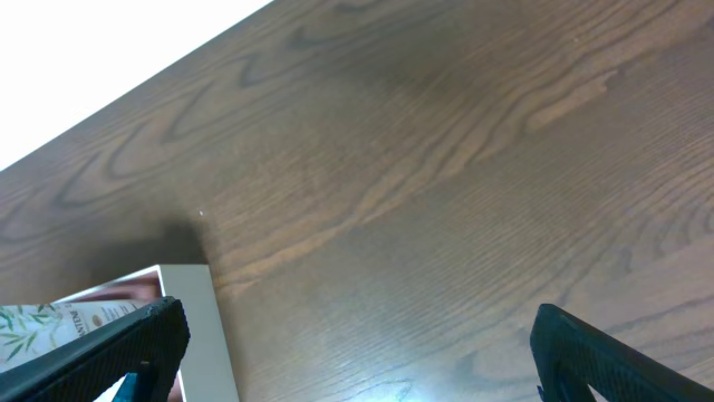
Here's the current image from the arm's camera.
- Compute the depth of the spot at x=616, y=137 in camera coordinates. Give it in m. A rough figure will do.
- 0.40 meters
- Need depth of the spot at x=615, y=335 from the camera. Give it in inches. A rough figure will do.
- 14 inches
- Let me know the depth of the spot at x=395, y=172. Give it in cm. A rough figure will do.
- 44 centimeters
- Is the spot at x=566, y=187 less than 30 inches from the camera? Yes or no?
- yes
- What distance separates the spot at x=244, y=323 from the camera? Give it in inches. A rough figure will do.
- 17 inches
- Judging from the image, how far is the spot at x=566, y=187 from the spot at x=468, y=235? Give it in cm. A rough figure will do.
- 12 centimeters
